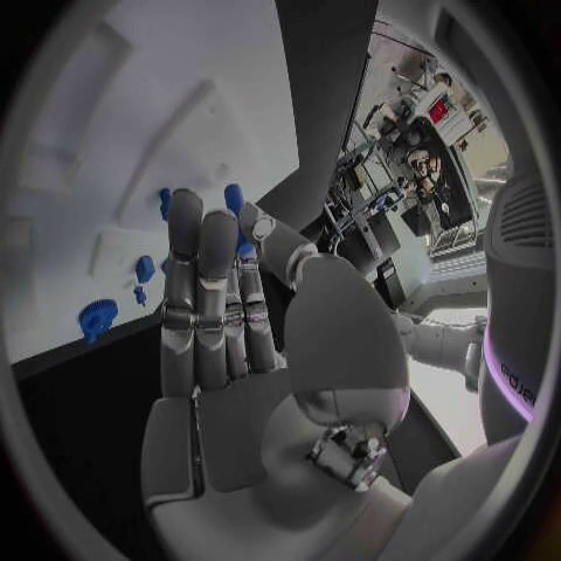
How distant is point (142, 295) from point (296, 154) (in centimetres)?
25.0

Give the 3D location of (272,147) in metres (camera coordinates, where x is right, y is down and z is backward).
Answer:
(-0.003, -0.111, -0.142)

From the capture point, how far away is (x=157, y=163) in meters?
0.076

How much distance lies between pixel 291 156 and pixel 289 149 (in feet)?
0.048

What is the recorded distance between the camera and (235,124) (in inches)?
3.72

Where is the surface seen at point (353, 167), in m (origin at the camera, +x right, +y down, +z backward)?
(0.611, -0.706, -1.022)

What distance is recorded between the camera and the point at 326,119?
14.5 cm

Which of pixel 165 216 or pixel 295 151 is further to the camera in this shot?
pixel 295 151

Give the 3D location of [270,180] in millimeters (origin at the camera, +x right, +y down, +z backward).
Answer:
(-7, -107, -194)

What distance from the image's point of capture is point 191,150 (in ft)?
0.289

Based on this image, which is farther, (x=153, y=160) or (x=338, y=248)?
(x=338, y=248)

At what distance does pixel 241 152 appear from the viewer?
12.2cm

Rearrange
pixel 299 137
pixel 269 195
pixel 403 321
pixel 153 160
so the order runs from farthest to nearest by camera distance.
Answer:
pixel 403 321 > pixel 269 195 > pixel 299 137 > pixel 153 160

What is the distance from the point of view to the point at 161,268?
7.17 inches

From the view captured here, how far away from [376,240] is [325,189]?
983 mm

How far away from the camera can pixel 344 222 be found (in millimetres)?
1113

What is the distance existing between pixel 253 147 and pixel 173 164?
0.074 metres

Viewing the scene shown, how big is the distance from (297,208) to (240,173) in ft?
0.804

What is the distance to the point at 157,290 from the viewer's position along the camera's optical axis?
0.228m

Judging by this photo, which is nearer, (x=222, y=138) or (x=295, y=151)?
(x=222, y=138)

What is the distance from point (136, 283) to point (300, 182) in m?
0.294

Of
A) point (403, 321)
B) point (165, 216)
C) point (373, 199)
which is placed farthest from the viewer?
point (373, 199)

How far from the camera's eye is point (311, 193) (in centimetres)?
33.4
